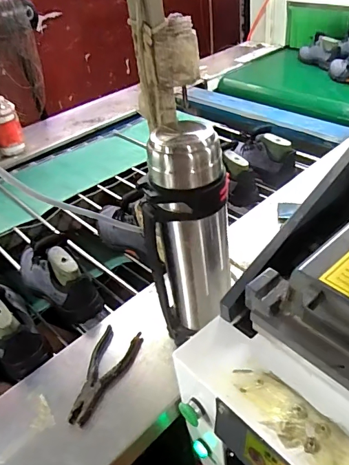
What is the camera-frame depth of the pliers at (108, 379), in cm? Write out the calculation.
Edges: (113, 333), (69, 422)
Real span across the line of sight: about 17.4 cm
Apparent span = sqrt((113 - 69)^2 + (422 - 333)^2) = 99 px
Focal length: about 410 px
Distance = focal length * real span / apparent span = 410 * 17.4 / 99 = 72.1 cm
